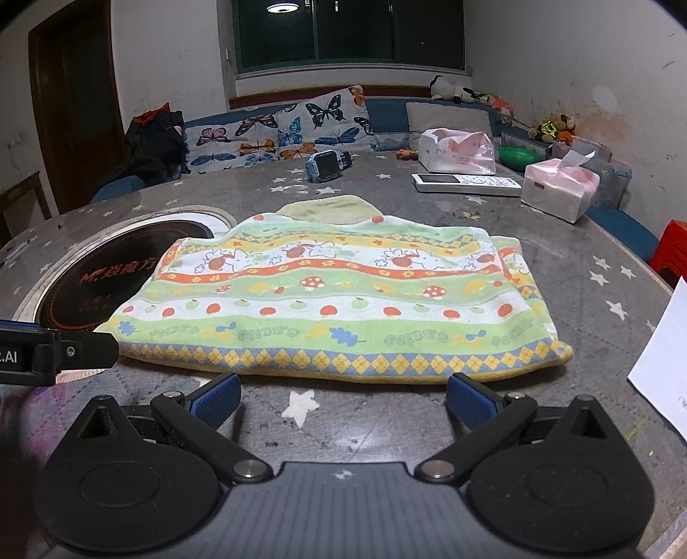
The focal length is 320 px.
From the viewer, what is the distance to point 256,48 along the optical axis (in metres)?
2.047

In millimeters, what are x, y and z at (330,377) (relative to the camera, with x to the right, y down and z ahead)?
(-6, 41, 163)

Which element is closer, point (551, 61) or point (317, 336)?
point (317, 336)

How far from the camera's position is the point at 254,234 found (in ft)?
0.881

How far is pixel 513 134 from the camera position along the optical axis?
1.765m

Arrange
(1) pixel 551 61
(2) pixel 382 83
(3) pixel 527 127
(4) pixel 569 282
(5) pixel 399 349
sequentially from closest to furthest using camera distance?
(5) pixel 399 349 → (4) pixel 569 282 → (1) pixel 551 61 → (3) pixel 527 127 → (2) pixel 382 83

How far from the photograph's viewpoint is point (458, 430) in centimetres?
14.3

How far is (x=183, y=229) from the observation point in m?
0.362

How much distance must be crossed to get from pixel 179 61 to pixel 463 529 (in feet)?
7.954

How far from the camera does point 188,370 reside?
7.07 inches

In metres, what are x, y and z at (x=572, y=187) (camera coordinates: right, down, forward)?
(0.287, -0.138, 0.308)

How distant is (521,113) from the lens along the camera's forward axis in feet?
6.026

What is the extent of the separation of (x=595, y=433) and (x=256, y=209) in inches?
15.40

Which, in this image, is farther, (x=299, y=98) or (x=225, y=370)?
(x=299, y=98)

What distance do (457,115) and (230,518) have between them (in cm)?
228.1

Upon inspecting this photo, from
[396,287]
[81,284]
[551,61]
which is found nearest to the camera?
[396,287]

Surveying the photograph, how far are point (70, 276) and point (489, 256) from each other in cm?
46.7

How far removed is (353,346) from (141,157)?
169.3 centimetres

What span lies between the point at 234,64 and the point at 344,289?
2.713m

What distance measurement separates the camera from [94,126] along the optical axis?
158.4cm

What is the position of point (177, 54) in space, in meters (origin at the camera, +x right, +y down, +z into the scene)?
(-1.103, -1.614, 1.443)

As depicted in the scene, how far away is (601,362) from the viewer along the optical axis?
162mm

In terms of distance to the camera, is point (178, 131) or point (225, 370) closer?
point (225, 370)
